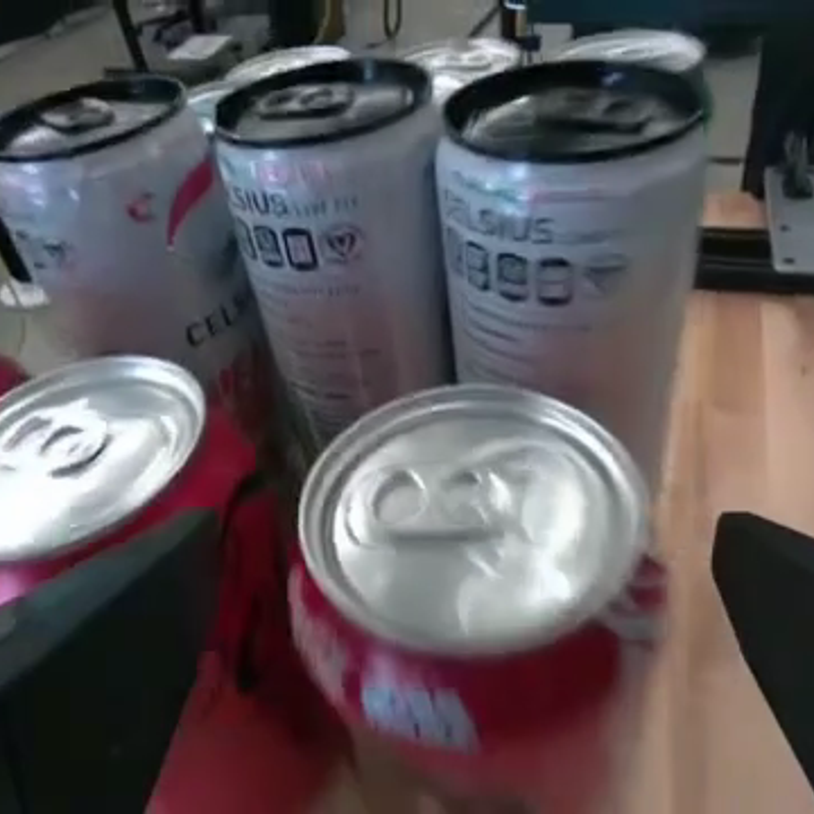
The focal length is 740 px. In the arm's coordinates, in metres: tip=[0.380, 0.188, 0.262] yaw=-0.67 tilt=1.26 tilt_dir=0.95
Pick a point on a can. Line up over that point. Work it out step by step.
Can: pixel (462, 564)
Where the gripper would land: (470, 545)
Offset right in the image ~ -0.002 m
Offset up in the image ~ -0.003 m
Image right, in the arm's axes = (cos(yaw), sin(yaw)) = (cos(-0.67), sin(-0.67)) = (0.784, -0.621)
Image up, in the arm's axes = (-sin(yaw), cos(yaw)) = (0.621, 0.784)
Move = offset right * image right + offset up * image up = -0.002 * (0.784, -0.621) + (-0.003) * (0.621, 0.784) = (-0.003, -0.001) m
Goal = tip + move = (0.380, 0.188) + (-0.003, -0.001) = (0.377, 0.187) m
Distance to move = sqrt((-0.003)**2 + (-0.001)**2) = 0.003 m
Lined up to begin with (within 0.02 m)? 0.003 < 0.02, so yes
